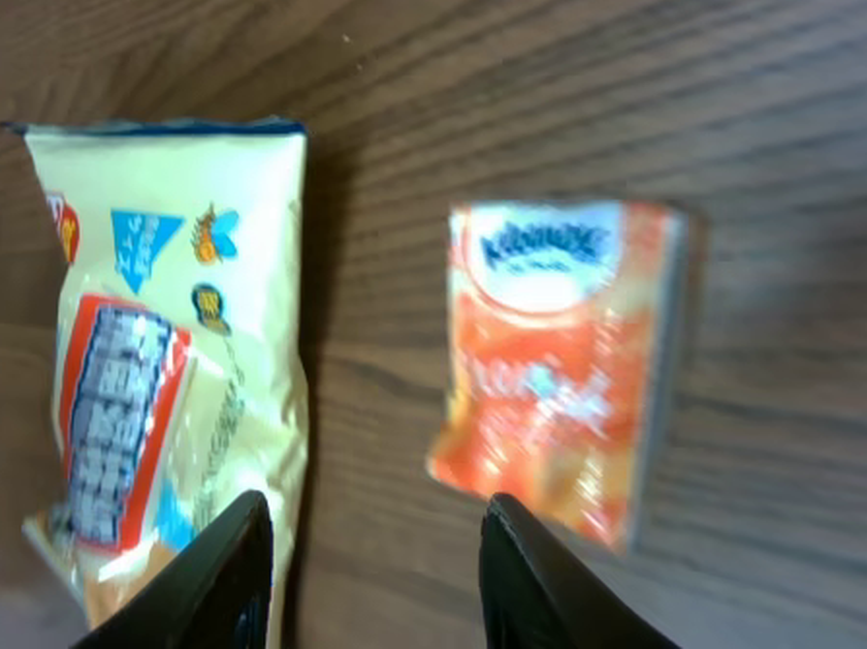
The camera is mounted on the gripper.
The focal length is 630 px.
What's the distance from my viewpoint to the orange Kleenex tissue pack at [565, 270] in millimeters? 134 mm
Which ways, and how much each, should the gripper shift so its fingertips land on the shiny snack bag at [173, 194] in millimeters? left: 62 mm / up: 20 mm / forward: 117 mm
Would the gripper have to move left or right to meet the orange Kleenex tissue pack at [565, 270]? right
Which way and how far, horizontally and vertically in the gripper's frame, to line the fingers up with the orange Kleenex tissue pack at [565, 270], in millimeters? right: 41 mm / up: 21 mm
